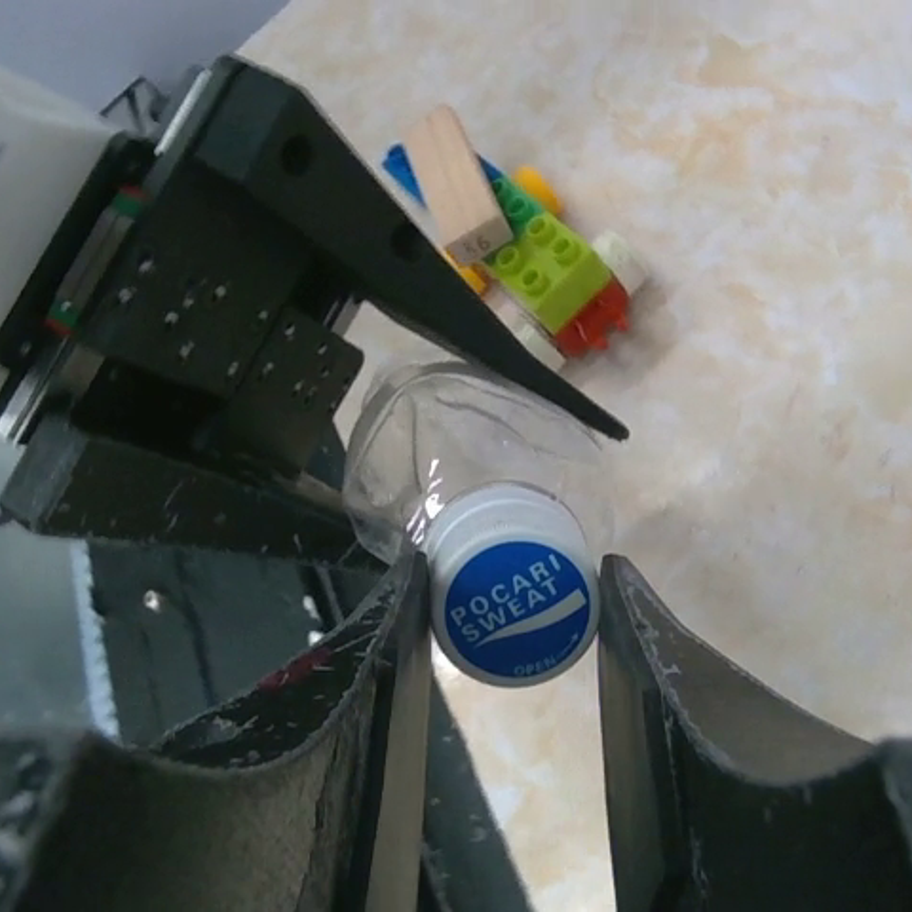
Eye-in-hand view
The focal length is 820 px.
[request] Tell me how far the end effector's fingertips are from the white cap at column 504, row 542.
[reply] 1.9 cm.
